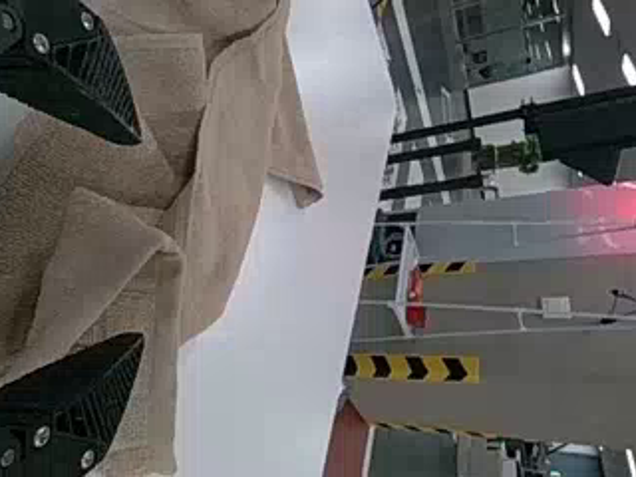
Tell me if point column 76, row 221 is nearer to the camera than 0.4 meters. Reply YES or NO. YES
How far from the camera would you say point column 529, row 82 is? 7.89 meters
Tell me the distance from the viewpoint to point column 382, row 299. 2.58 meters
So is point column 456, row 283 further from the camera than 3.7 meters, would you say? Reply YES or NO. NO
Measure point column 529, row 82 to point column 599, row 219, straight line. 6.46 meters
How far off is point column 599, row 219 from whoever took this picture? 2.48 meters
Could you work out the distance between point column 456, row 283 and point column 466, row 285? 0.06 meters
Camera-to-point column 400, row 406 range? 2.57 meters
